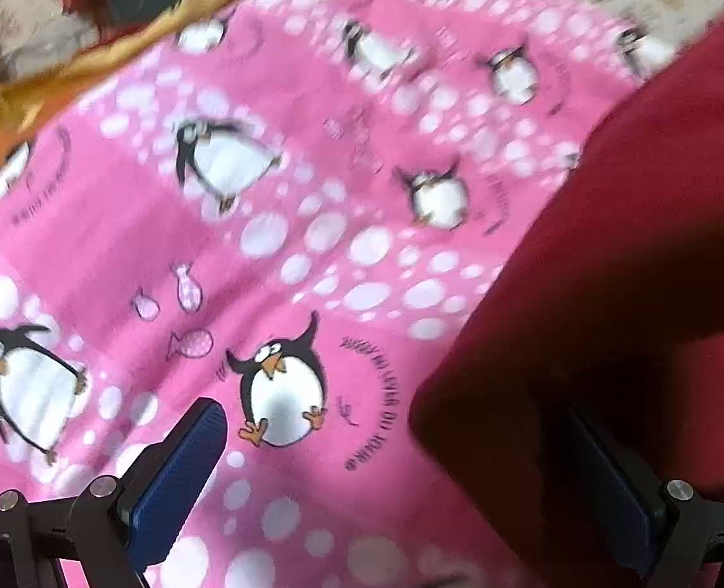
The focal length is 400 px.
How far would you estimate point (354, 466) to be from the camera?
0.416 ft

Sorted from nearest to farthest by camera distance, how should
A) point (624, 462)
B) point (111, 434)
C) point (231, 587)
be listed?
1. point (624, 462)
2. point (231, 587)
3. point (111, 434)

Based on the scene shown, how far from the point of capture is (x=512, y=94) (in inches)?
10.05

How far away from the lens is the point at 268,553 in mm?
107

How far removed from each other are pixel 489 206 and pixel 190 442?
0.196m

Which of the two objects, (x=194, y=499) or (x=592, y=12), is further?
(x=592, y=12)

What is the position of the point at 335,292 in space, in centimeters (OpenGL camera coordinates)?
(-1.2, 0.1, -18.4)

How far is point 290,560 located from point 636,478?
0.103 metres

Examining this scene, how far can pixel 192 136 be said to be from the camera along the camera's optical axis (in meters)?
0.170

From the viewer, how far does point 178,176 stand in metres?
0.161

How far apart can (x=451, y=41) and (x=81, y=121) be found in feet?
0.873

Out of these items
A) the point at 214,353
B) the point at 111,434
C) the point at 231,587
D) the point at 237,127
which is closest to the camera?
the point at 231,587

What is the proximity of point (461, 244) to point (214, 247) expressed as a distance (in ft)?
0.405

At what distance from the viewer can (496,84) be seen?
25.7 cm

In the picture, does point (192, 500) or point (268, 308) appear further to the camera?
point (268, 308)

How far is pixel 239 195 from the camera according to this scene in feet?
0.573

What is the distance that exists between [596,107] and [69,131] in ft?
1.105

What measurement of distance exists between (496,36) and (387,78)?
0.108 m

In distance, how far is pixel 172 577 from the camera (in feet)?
0.322

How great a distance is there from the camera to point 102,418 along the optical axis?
0.126 m

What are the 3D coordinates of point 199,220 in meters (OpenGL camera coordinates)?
(-0.072, 0.032, -0.163)

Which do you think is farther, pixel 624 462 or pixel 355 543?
pixel 355 543

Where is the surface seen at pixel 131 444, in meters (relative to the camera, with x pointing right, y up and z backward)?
(-0.093, -0.059, -0.131)
